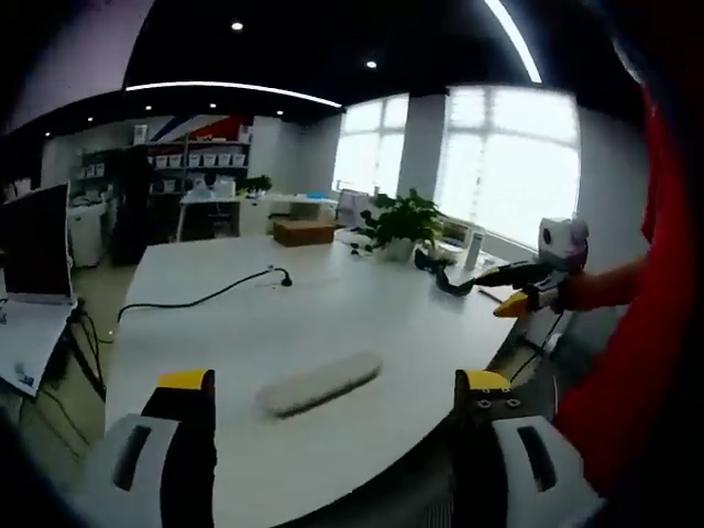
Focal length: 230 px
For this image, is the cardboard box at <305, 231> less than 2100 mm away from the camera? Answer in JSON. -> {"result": true}
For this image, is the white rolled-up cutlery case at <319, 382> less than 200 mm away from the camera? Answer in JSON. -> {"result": false}
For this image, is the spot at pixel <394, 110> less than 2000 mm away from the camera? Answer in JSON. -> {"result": false}
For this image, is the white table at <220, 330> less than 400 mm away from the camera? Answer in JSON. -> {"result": false}
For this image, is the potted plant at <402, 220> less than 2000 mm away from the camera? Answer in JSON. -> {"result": true}
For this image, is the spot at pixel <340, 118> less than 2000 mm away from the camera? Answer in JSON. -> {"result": false}
